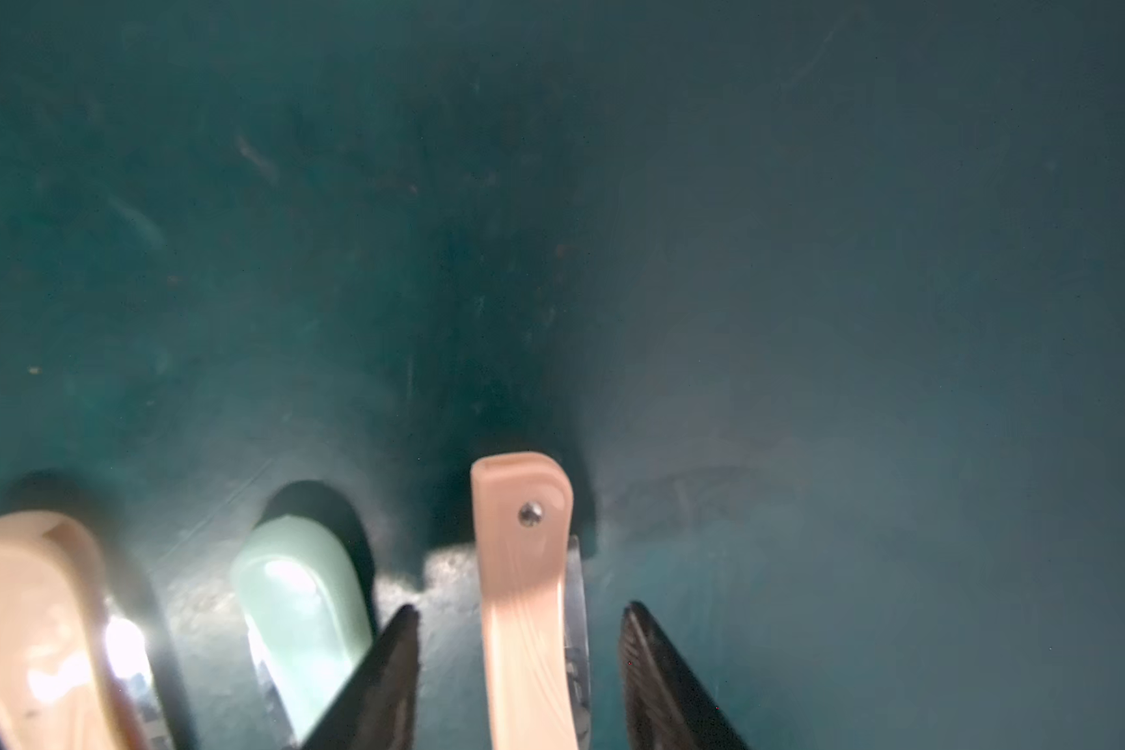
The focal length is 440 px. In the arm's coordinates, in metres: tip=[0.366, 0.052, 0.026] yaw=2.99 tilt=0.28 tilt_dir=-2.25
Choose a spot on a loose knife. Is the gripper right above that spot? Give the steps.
Loose knife: pixel (522, 514)
Where the gripper would land: (504, 636)
Error right in the picture ≈ 0.003 m
Error up in the picture ≈ 0.026 m
Picture right, in the arm's axes = (cos(yaw), sin(yaw)) = (cos(2.99), sin(2.99)) = (-0.989, 0.151)
Picture up, in the arm's axes = (-sin(yaw), cos(yaw)) = (-0.151, -0.989)
Move = error right * picture right + error up * picture up = 0.003 * (-0.989, 0.151) + 0.026 * (-0.151, -0.989) = (-0.007, -0.025) m
New position = tip + move = (0.366, 0.052) + (-0.007, -0.025) = (0.359, 0.027) m
Distance to move = sqrt((-0.007)^2 + (-0.025)^2) = 0.026 m
Lined up (within 0.02 m)? 0.026 >= 0.02, so no
